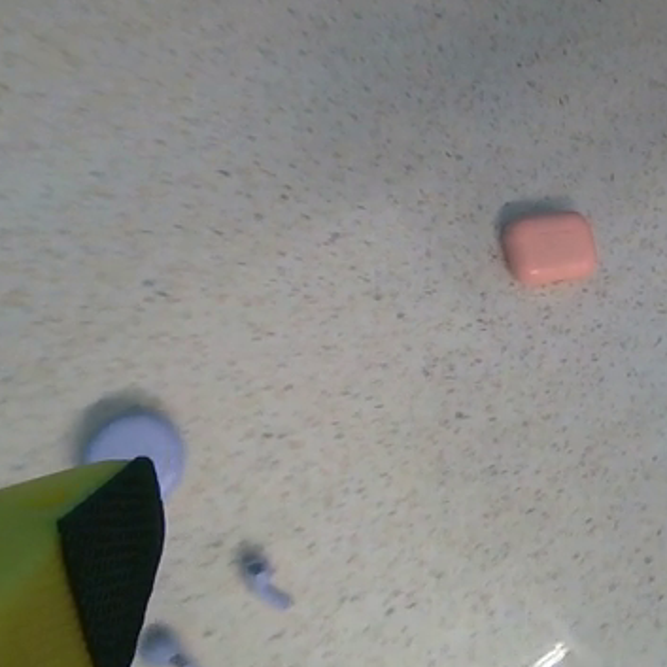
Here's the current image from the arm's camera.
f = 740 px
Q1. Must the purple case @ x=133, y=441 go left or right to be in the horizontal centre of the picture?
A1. right

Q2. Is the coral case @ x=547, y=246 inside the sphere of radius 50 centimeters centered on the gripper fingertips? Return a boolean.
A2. true

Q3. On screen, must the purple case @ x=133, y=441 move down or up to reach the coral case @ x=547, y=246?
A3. up

